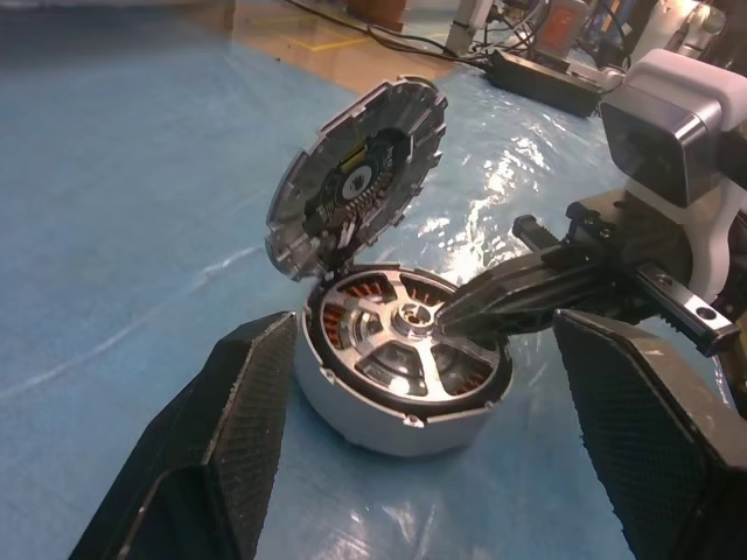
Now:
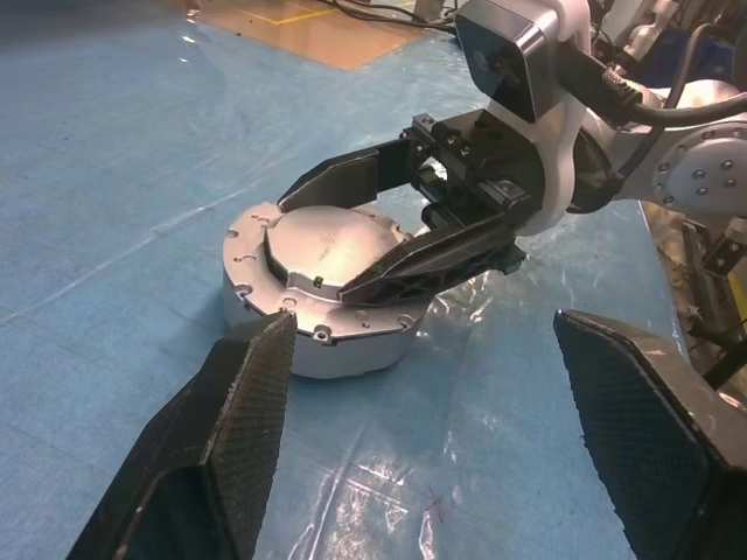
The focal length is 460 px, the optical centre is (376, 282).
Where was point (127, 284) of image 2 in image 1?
[181, 333]
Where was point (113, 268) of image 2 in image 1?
[166, 315]
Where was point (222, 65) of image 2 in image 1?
[262, 92]
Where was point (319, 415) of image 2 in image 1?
[388, 498]
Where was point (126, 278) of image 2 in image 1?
[179, 326]
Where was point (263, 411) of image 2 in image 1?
on the gripper
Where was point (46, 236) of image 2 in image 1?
[95, 274]
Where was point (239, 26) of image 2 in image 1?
[278, 51]
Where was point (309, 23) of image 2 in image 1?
[344, 51]
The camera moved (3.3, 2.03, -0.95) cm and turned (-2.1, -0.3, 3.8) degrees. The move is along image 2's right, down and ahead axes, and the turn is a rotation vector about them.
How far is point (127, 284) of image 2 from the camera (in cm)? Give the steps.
Match in image 1: (181, 333)
Lens distortion: small
Without the rotation = (181, 333) rotated by (2.1, 0.3, -3.8) degrees = (188, 329)
Disparity in x = 188 - 127 = 61 px
Pixels from centre = 188 - 376 = -188 px
Depth = (focal length * move right - pixels from centre * move ahead) / disparity = (460 * 3.3 - (-188) * (-0.95)) / 61 = (1518 - 178.6) / 61 = 1339.4 / 61 = 22.0 cm
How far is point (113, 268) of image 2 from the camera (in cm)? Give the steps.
Match in image 1: (166, 315)
Lens distortion: small
Without the rotation = (166, 315) rotated by (2.1, 0.3, -3.8) degrees = (171, 312)
Disparity in x = 171 - 113 = 58 px
Pixels from centre = 171 - 376 = -205 px
Depth = (focal length * move right - pixels from centre * move ahead) / disparity = (460 * 3.3 - (-205) * (-0.95)) / 58 = (1518 - 194.75) / 58 = 1323.25 / 58 = 22.8 cm
